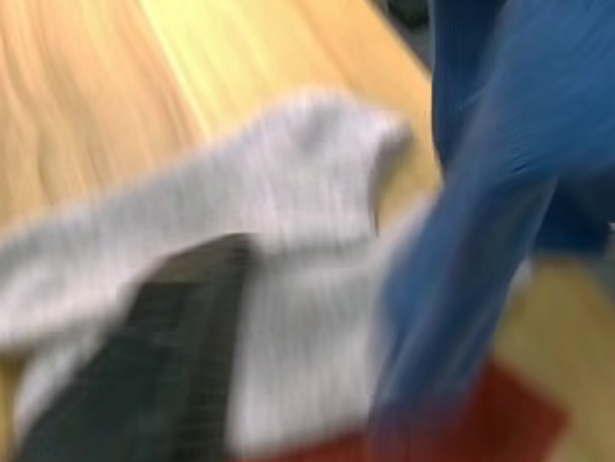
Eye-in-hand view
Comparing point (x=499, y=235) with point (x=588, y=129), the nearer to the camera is point (x=588, y=129).
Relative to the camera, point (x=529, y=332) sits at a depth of 27 centimeters.
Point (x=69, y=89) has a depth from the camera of 39 centimeters.
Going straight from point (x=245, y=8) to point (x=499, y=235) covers 29 centimeters.
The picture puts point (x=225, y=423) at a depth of 9 centimeters.
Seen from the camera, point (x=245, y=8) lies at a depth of 40 centimeters.
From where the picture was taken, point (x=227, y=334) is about 9 centimeters away.
